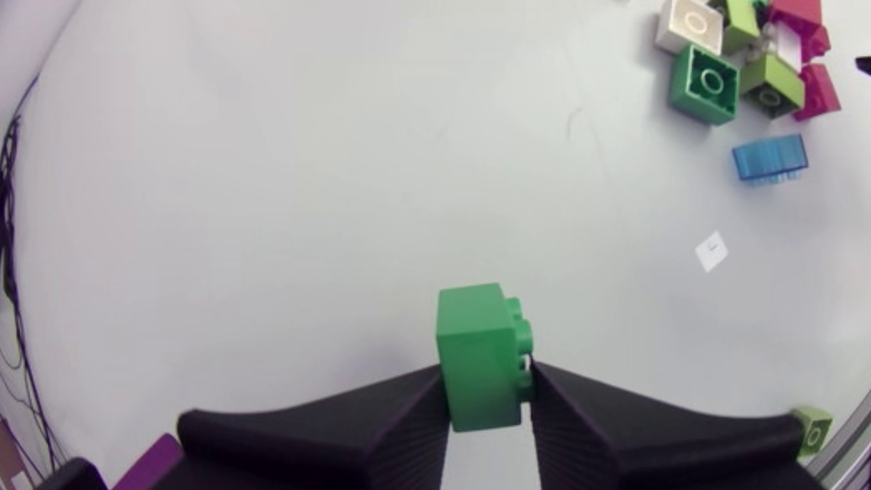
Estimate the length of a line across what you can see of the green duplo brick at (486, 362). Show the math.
True size: about 4.2 cm
Endpoints: (477, 286), (495, 428)
Size in the image = sqrt((495 - 477)^2 + (428 - 286)^2) = 143 px
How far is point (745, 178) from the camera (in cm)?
16.7
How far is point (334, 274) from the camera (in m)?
0.176
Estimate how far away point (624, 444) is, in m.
0.044
